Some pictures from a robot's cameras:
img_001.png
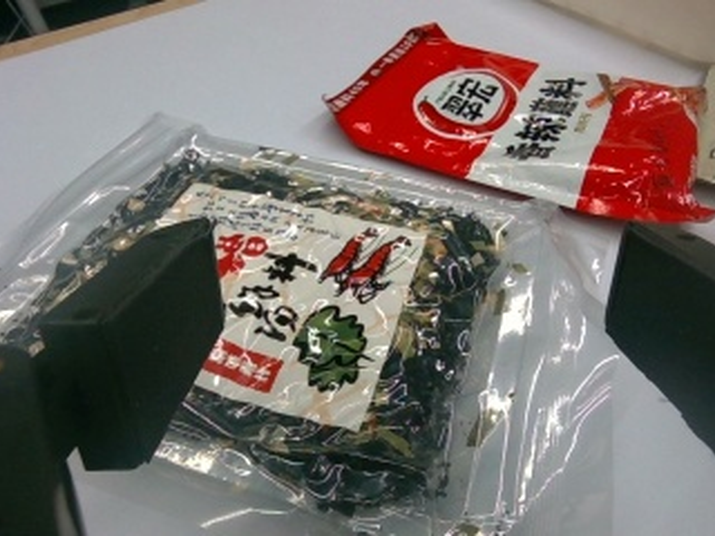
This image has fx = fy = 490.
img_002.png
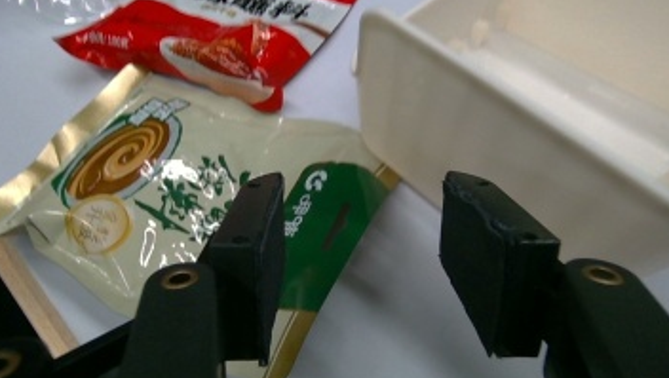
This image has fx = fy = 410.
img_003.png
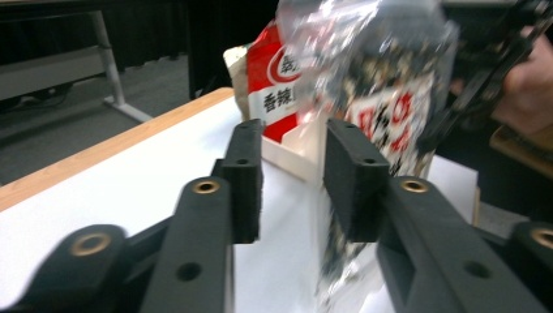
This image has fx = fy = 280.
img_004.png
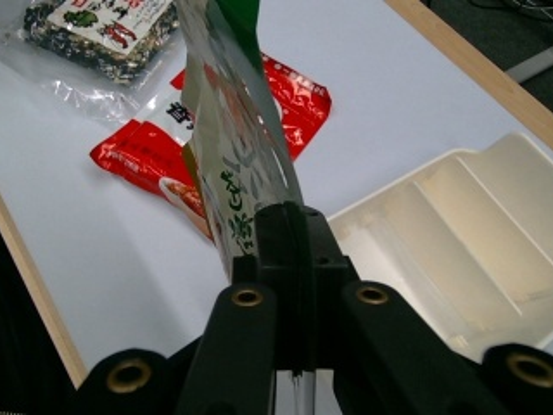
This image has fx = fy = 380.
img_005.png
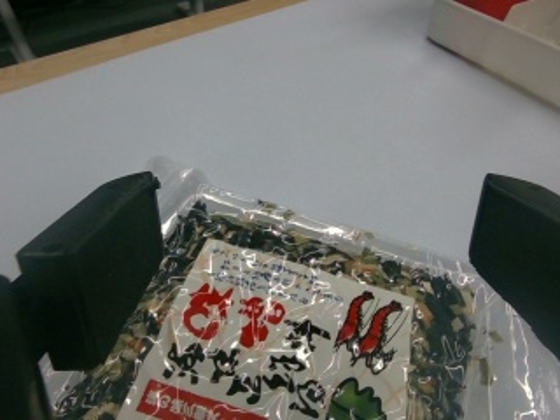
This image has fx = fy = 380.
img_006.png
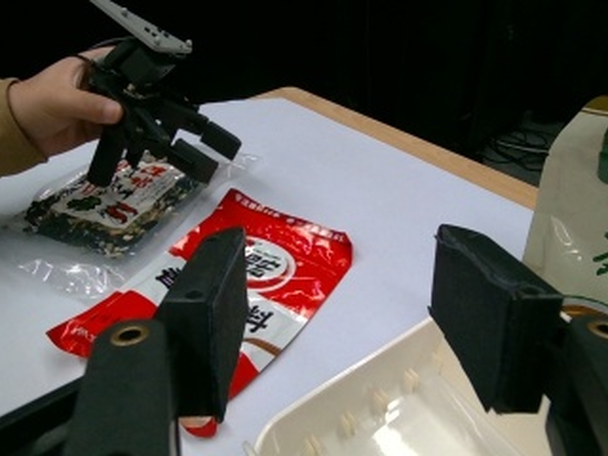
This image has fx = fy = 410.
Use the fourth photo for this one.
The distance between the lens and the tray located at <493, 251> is 33 centimetres.
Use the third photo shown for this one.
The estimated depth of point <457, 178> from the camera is 48 centimetres.
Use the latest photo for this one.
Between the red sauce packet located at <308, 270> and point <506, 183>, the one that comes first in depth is the red sauce packet located at <308, 270>.
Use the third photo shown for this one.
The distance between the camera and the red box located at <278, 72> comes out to 41 centimetres.
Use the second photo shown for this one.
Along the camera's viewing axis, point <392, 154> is 19 centimetres out.
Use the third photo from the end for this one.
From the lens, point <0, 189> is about 32 centimetres away.
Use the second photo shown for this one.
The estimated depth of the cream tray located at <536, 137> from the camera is 11 centimetres.
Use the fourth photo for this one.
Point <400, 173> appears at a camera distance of 39 centimetres.
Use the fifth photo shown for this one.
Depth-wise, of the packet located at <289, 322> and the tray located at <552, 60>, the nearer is the packet.
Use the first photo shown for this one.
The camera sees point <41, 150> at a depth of 29 centimetres.
